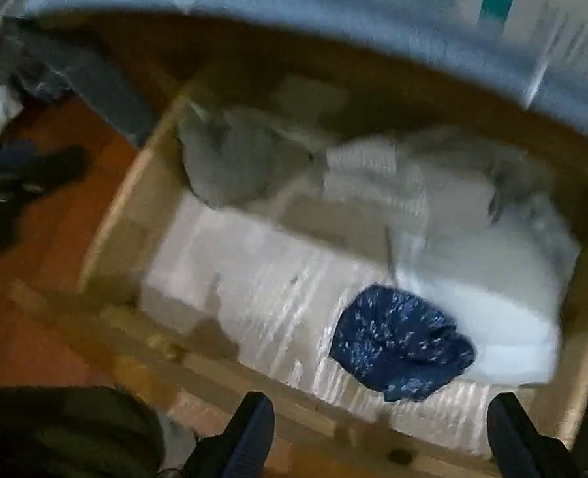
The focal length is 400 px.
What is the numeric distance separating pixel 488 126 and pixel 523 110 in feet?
0.086

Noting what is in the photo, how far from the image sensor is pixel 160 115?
348 mm

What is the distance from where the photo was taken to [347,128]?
35.0cm

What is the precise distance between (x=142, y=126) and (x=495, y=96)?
0.335 m

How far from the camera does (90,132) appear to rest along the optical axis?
0.782m

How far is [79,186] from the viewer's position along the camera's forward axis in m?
0.735

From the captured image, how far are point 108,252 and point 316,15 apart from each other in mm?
246

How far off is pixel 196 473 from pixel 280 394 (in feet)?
0.629

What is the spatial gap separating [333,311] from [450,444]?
5.26 inches

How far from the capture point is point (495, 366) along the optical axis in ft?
0.775

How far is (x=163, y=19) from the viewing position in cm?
20.8

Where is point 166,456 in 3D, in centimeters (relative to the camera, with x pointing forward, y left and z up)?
(41.9, 16.8, -25.1)

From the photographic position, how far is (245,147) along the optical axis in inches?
12.19

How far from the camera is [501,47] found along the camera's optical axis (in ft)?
0.310

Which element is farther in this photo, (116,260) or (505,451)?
(116,260)

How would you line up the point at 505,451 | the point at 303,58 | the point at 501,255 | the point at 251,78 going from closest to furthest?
the point at 505,451 < the point at 303,58 < the point at 501,255 < the point at 251,78

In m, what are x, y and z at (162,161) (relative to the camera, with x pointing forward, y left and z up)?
(0.317, 0.110, 0.065)

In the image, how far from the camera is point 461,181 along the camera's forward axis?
25.0 cm

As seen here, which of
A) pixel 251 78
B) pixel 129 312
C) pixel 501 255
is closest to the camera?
pixel 501 255

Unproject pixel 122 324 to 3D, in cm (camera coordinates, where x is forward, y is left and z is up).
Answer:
(26.2, 12.3, -5.5)

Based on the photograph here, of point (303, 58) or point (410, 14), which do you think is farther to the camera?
point (303, 58)

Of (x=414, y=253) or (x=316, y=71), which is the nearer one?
(x=316, y=71)

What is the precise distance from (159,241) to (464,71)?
303 millimetres
